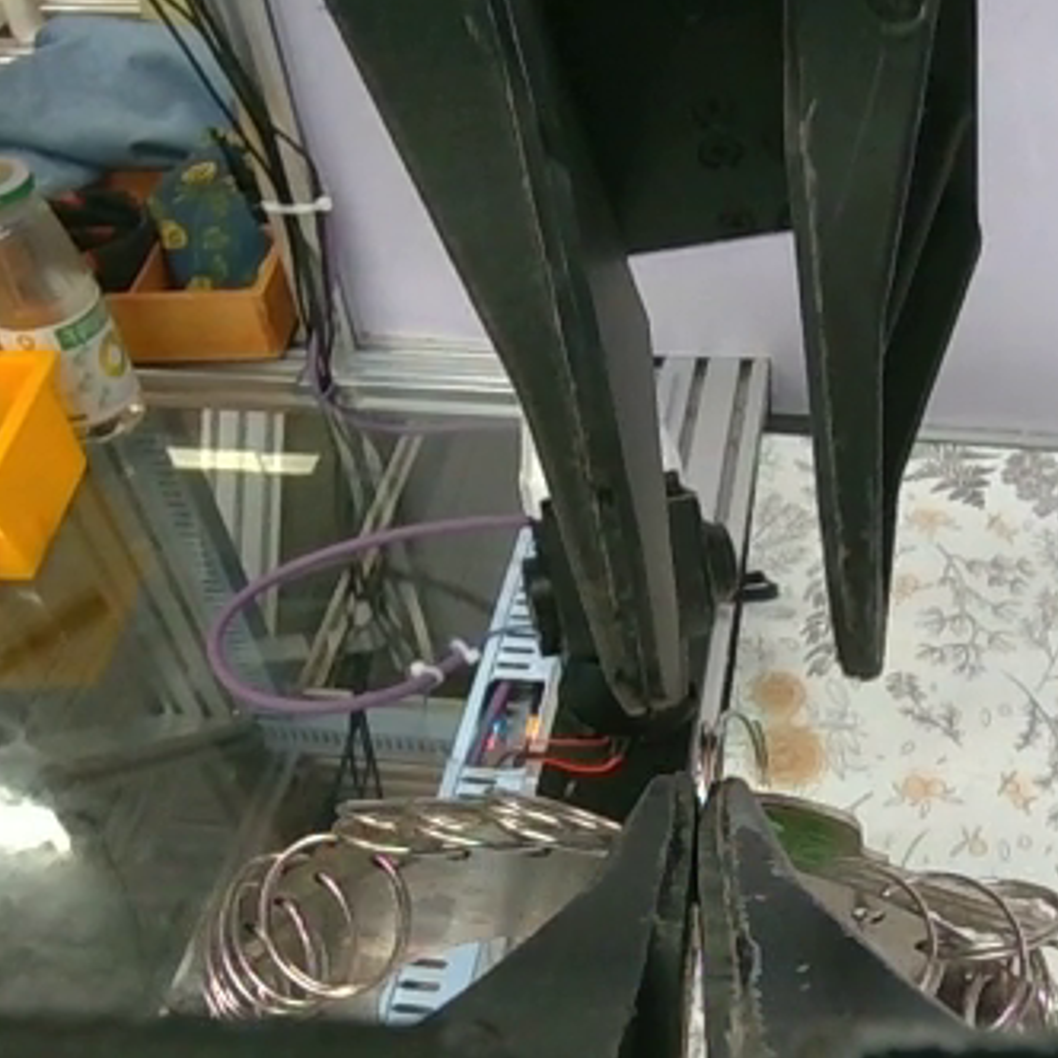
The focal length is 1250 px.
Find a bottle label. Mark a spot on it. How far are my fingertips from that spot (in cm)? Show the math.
Where the fingertips would meet: pixel (703, 801), depth ≈ 14.9 cm
Bottle label: pixel (100, 384), depth ≈ 75.8 cm
Forward = object depth − fingertip depth = 75.8 − 14.9 = 60.9 cm
Right of the fingertips ≈ -37.1 cm
Down from the fingertips ≈ -17.8 cm
Distance = √(forward² + right² + down²) = √(60.9² + (-37.1)² + (-17.8)²) = 73.5 cm
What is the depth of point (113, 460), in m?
0.78
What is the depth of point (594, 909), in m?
0.10
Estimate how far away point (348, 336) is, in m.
0.84
